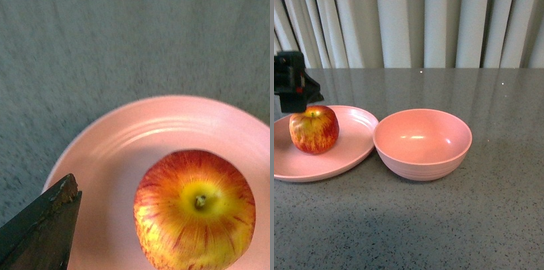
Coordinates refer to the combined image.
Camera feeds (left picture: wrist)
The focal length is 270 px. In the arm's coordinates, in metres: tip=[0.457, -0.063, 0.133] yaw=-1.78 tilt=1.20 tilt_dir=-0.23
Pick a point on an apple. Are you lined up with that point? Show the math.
Apple: pixel (194, 212)
Where the gripper would land if lowered vertically: (172, 212)
Offset right in the image ≈ 0.011 m
Offset up in the image ≈ 0.001 m
Image right, in the arm's axes = (cos(yaw), sin(yaw)) = (cos(-1.78), sin(-1.78)) = (-0.208, -0.978)
Image up, in the arm's axes = (-sin(yaw), cos(yaw)) = (0.978, -0.208)
Move = offset right · image right + offset up · image up = 0.011 · (-0.208, -0.978) + 0.001 · (0.978, -0.208) = (-0.001, -0.011) m
New position = tip + move = (0.457, -0.063) + (-0.001, -0.011) = (0.456, -0.074) m
Length of the move = √((-0.001)² + (-0.011)²) = 0.011 m
Lined up (within 0.02 m)? 0.011 < 0.02, so yes
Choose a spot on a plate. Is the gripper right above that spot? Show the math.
Plate: pixel (147, 131)
Where the gripper would land if lowered vertically: (172, 212)
Offset right in the image ≈ -0.015 m
Offset up in the image ≈ 0.088 m
Image right, in the arm's axes = (cos(yaw), sin(yaw)) = (cos(-1.78), sin(-1.78)) = (-0.208, -0.978)
Image up, in the arm's axes = (-sin(yaw), cos(yaw)) = (0.978, -0.208)
Move = offset right · image right + offset up · image up = -0.015 · (-0.208, -0.978) + 0.088 · (0.978, -0.208) = (0.089, -0.004) m
New position = tip + move = (0.457, -0.063) + (0.089, -0.004) = (0.546, -0.067) m
Length of the move = √(0.089² + (-0.004)²) = 0.089 m
Lined up (within 0.02 m)? 0.089 ≥ 0.02, so no
